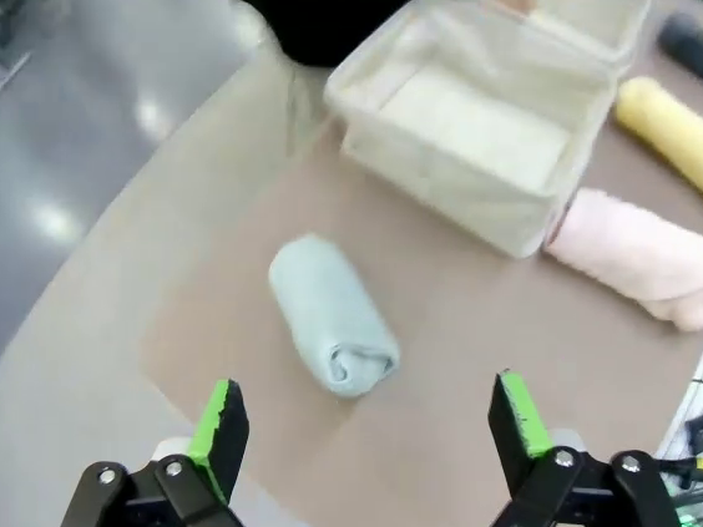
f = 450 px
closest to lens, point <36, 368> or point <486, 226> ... Point <486, 226>
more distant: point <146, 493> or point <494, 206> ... Point <494, 206>
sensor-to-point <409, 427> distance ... 46.0 centimeters
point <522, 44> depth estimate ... 48.2 centimeters
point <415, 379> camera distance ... 47.6 centimeters
